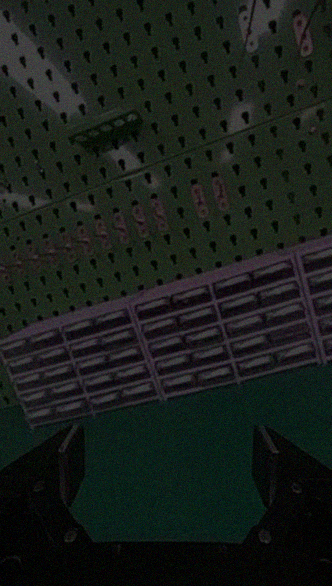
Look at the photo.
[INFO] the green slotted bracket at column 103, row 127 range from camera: 65 centimeters.
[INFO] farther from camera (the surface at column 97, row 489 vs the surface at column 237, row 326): The surface at column 237, row 326.
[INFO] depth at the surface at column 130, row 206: 72 centimeters.
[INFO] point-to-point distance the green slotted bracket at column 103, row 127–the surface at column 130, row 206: 18 centimeters.
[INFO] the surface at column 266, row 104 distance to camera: 65 centimeters.
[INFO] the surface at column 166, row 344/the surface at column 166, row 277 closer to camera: The surface at column 166, row 344.
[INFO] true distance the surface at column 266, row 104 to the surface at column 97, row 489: 81 centimeters.
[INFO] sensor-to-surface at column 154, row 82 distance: 67 centimeters.
